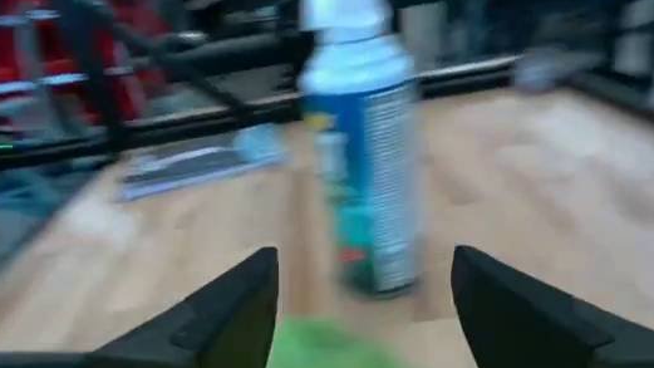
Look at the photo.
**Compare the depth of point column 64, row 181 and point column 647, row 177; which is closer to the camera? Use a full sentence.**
The nearer to the camera, of point column 64, row 181 and point column 647, row 177, is point column 647, row 177.

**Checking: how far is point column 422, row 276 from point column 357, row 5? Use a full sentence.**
A string stretched from point column 422, row 276 to point column 357, row 5 would measure 19.5 centimetres.

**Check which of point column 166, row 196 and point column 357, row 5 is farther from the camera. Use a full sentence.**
In this photo, of point column 166, row 196 and point column 357, row 5, the more distant one is point column 166, row 196.

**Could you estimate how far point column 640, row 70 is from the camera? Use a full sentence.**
The distance from the camera to point column 640, row 70 is 215.4 centimetres.

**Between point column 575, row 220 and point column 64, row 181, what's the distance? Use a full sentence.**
distance from point column 575, row 220 to point column 64, row 181 is roughly 66.7 centimetres

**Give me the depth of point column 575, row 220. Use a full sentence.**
Point column 575, row 220 lies at roughly 34.0 centimetres from the camera.

